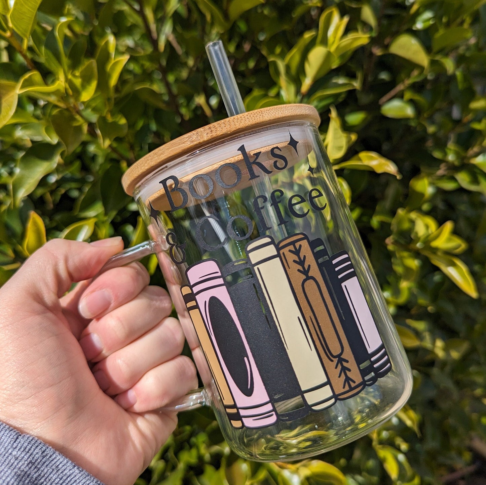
the wooden lid at x=215, y=136 longest dimension:
7.9 cm
camera-to-wooden lid at x=215, y=136 distance:
23.2 cm
object length the clear glass cup at x=272, y=291:
13.4 cm
